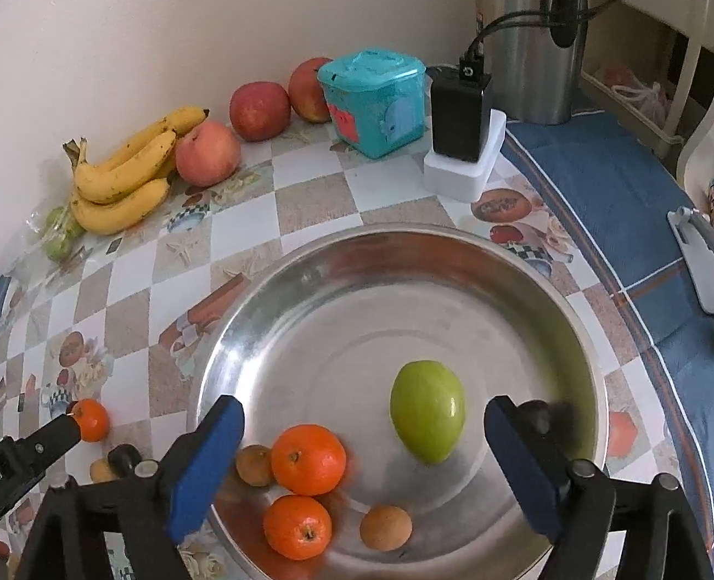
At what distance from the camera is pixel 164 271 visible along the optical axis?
0.28 m

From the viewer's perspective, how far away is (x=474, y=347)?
0.19m

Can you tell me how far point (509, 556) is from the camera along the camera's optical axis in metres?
0.12

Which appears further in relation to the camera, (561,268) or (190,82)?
(190,82)

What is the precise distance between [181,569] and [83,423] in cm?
23.9

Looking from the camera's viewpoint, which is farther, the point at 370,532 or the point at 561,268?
the point at 561,268

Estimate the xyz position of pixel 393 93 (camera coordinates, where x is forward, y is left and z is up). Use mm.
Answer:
(246, -30, 165)

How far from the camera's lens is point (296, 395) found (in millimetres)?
200

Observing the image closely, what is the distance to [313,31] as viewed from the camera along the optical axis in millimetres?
330

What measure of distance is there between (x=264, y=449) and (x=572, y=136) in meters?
0.41

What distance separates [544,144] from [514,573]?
1.162 feet

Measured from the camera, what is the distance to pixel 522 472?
75 millimetres

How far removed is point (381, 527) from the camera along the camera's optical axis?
135 millimetres

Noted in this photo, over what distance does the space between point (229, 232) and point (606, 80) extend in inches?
22.23

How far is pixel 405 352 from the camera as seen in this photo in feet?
0.66

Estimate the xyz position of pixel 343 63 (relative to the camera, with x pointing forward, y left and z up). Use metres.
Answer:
(0.252, 0.012, 0.204)

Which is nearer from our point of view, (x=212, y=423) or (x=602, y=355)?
(x=212, y=423)

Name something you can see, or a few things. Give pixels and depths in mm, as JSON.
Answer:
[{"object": "bowl", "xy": [308, 282], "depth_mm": 219}]
